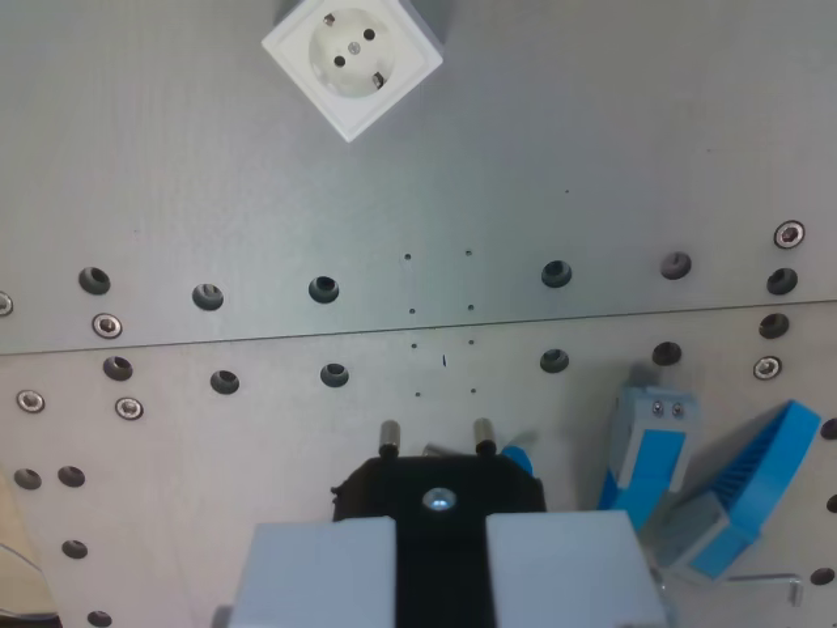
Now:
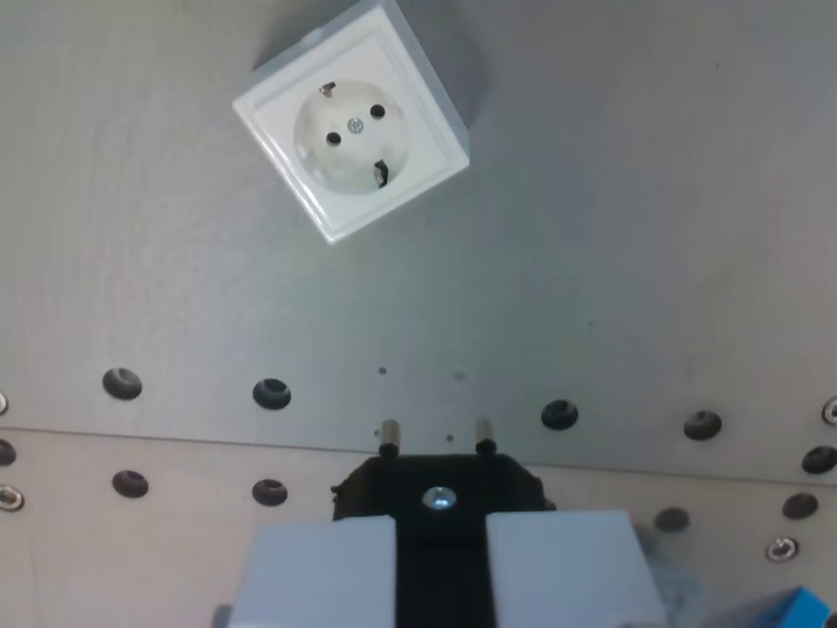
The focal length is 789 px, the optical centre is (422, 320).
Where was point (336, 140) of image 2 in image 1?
[342, 62]
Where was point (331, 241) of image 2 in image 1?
[348, 140]
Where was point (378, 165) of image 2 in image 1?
[376, 76]
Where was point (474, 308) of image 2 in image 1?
[472, 192]
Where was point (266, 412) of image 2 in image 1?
[321, 306]
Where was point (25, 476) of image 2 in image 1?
[141, 387]
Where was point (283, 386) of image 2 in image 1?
[332, 282]
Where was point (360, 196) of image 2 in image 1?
[365, 98]
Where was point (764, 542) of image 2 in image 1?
[750, 363]
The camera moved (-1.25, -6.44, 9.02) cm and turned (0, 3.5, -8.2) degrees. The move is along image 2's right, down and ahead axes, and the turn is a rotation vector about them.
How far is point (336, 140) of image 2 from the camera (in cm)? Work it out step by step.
Match in image 1: (342, 62)
Lens distortion: small
Corrected for the turn = (342, 62) rotated by (0, -3.5, 8.2) degrees = (331, 48)
Disparity in y = 48 − 140 = -92 px
Pixels from centre = 48 − 320 = -272 px
Depth = (focal length × move down − pixels from centre × move ahead) ÷ disparity = (789 × (-6.44) − (-272) × 9.02) ÷ (-92) = (-5081.16 − (-2453.44)) ÷ (-92) = -2627.72 ÷ (-92) = 28.6 cm
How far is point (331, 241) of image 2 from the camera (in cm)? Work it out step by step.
Match in image 1: (348, 140)
Lens distortion: small
Corrected for the turn = (348, 140) rotated by (0, -3.5, 8.2) degrees = (326, 127)
Disparity in y = 127 − 241 = -114 px
Pixels from centre = 127 − 320 = -193 px
Depth = (focal length × move down − pixels from centre × move ahead) ÷ disparity = (789 × (-6.44) − (-193) × 9.02) ÷ (-114) = (-5081.16 − (-1740.86)) ÷ (-114) = -3340.3 ÷ (-114) = 29.3 cm
